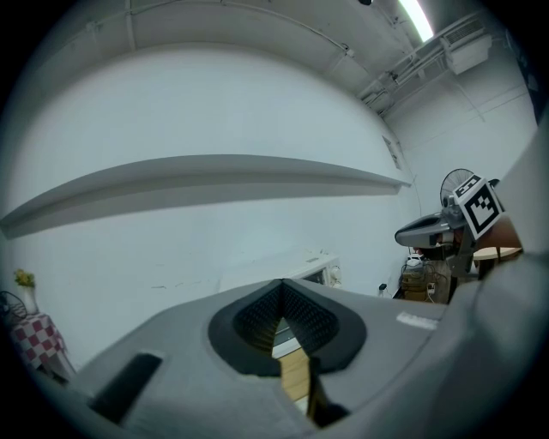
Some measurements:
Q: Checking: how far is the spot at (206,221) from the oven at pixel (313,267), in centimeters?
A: About 50.1 centimeters
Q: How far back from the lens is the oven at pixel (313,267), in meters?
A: About 0.418 meters
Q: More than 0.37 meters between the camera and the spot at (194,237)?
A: Yes
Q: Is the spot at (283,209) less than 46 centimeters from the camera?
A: No
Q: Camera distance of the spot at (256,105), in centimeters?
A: About 58.7 centimeters
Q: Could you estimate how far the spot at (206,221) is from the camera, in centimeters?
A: About 55.9 centimeters
